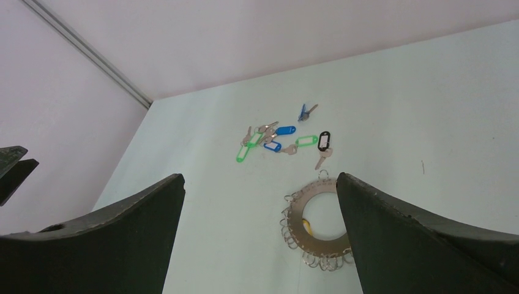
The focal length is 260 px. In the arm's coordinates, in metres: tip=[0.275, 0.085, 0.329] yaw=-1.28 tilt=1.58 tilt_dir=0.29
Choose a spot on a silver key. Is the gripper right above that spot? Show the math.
Silver key: at (325, 153)
Going straight down, the gripper lands at: (364, 290)
Gap right in the image ~ -0.016 m
Gap up in the image ~ 0.244 m
Image right, in the arm's axes = (cos(yaw), sin(yaw)) = (cos(-1.28), sin(-1.28)) = (0.287, -0.958)
Image up, in the arm's axes = (-sin(yaw), cos(yaw)) = (0.958, 0.287)
Move = gap right * image right + gap up * image up = -0.016 * (0.287, -0.958) + 0.244 * (0.958, 0.287) = (0.229, 0.085) m
New position = tip + move = (0.275, 0.085) + (0.229, 0.085) = (0.504, 0.170) m
Length of the move = sqrt(0.229**2 + 0.085**2) = 0.244 m
Lined up (within 0.02 m)? 0.244 >= 0.02, so no
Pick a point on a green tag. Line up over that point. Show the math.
Green tag: at (308, 140)
Going straight down, the gripper lands at: (364, 290)
Gap right in the image ~ -0.044 m
Gap up in the image ~ 0.286 m
Image right, in the arm's axes = (cos(yaw), sin(yaw)) = (cos(-1.28), sin(-1.28)) = (0.287, -0.958)
Image up, in the arm's axes = (-sin(yaw), cos(yaw)) = (0.958, 0.287)
Move = gap right * image right + gap up * image up = -0.044 * (0.287, -0.958) + 0.286 * (0.958, 0.287) = (0.261, 0.124) m
New position = tip + move = (0.275, 0.085) + (0.261, 0.124) = (0.536, 0.209) m
Length of the move = sqrt(0.261**2 + 0.124**2) = 0.289 m
Lined up before the move (within 0.02 m)? 0.289 >= 0.02, so no
